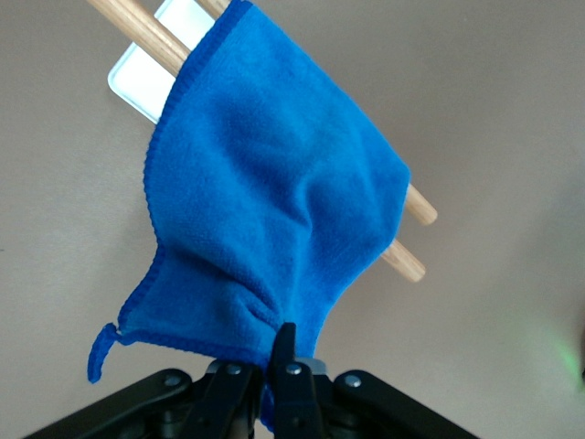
Say the depth of the surface at [243, 286].
Options: 285 mm | 138 mm | 588 mm
138 mm
Camera-to-surface at [251, 211] range?
Options: 84 mm | 152 mm
152 mm
From this vantage point, how far off is the surface at [219, 398]?
Options: 99 mm | 51 mm | 192 mm
99 mm
what depth is the surface at [292, 379] at
Options: 113 mm | 78 mm
113 mm
Estimate, in the real 3D scene, the distance from the surface at [141, 385] to the surface at [251, 211].
Options: 147 mm | 76 mm | 287 mm
76 mm
How far is it from the surface at [243, 286] over to the surface at [219, 398]?
Options: 17 mm | 74 mm | 28 mm | 46 mm
46 mm
Which of these is closer to the viewer: the surface at [557, 225] or the surface at [141, 385]?
Options: the surface at [557, 225] | the surface at [141, 385]
the surface at [141, 385]
